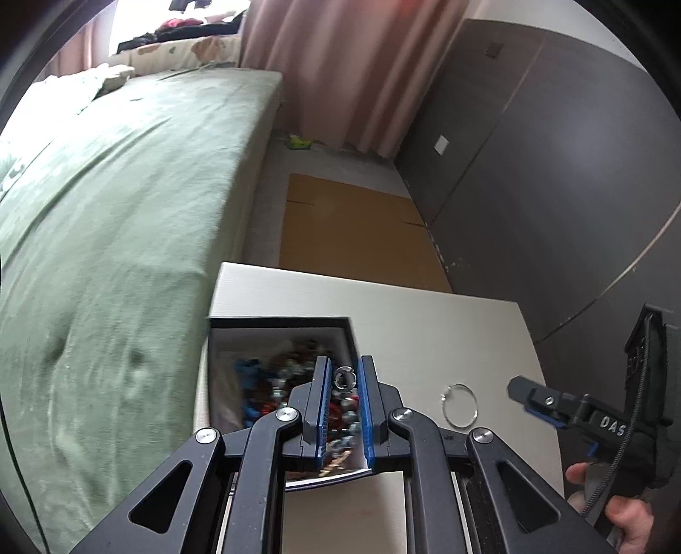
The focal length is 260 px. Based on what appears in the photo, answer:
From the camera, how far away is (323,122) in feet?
4.03

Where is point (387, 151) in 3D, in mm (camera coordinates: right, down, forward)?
(277, -889, 1423)

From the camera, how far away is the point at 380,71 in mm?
982

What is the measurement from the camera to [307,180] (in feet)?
3.80

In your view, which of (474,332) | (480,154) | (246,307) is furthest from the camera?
(480,154)

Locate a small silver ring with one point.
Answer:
[345, 378]

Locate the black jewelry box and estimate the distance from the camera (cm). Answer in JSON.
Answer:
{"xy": [273, 323], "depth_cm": 17.9}

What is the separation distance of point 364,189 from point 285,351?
121.4cm

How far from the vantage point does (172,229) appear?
0.26m

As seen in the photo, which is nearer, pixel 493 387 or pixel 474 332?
pixel 493 387

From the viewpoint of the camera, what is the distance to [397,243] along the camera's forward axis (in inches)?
42.17

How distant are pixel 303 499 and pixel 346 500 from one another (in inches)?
1.36

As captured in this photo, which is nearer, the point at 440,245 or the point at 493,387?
the point at 493,387

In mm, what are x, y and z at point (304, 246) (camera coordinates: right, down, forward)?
(-134, -174, 910)

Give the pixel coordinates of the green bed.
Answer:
(107, 222)

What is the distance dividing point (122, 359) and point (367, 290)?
262mm

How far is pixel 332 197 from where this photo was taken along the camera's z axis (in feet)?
3.72

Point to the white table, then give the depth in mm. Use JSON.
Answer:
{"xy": [426, 324], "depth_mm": 290}

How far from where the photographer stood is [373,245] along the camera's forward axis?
1021 mm

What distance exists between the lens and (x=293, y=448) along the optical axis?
0.07 meters

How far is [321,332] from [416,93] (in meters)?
1.52
